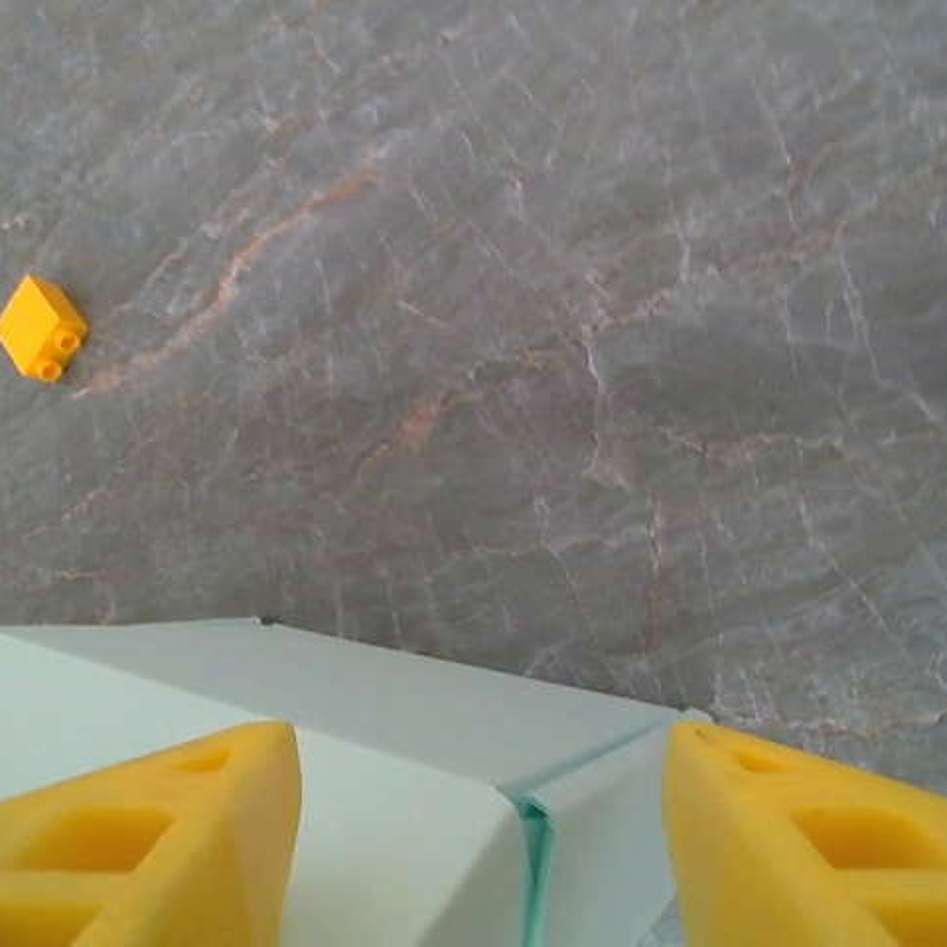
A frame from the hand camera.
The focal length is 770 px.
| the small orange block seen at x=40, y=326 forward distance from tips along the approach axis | 26.2 cm. |
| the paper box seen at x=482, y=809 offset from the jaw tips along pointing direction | 0.8 cm. |
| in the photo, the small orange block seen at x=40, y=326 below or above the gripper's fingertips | Above. |
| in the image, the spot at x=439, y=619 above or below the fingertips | Above. |
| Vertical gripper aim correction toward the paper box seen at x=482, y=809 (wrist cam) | Down. |
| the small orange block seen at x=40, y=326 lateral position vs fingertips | Left 19.4 cm. |
